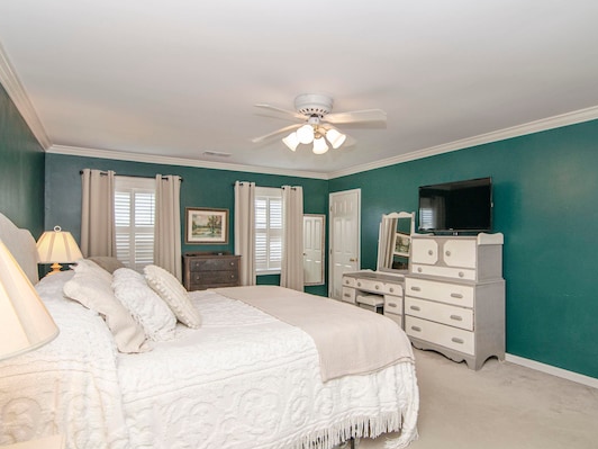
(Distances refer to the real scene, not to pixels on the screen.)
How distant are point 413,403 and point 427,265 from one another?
214cm

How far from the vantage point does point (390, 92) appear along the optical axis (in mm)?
2877

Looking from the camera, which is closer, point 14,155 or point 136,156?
point 14,155

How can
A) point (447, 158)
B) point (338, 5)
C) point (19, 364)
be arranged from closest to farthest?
point (19, 364)
point (338, 5)
point (447, 158)

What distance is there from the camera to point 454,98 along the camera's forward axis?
2996mm

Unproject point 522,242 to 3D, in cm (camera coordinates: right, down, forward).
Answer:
(235, 19, 383)

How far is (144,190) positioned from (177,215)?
556mm

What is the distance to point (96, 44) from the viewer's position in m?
2.27

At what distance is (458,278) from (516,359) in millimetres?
1049

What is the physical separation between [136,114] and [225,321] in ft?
7.25

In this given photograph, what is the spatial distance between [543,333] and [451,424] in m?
1.72

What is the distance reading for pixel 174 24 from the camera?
79.5 inches

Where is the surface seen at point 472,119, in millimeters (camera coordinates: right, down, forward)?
(1693, -1015, 3572)

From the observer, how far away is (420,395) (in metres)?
3.08

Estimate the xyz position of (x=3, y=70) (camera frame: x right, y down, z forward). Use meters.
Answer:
(-1.91, -1.00, 2.52)

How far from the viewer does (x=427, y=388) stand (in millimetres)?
3211

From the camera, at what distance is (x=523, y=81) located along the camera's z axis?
2652 mm

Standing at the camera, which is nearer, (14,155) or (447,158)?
(14,155)

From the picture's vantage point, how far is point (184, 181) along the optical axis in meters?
5.71

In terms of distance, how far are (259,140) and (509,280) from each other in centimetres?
303

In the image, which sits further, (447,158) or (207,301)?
(447,158)

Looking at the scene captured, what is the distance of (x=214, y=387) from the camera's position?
184 cm

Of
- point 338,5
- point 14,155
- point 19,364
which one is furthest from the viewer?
point 14,155
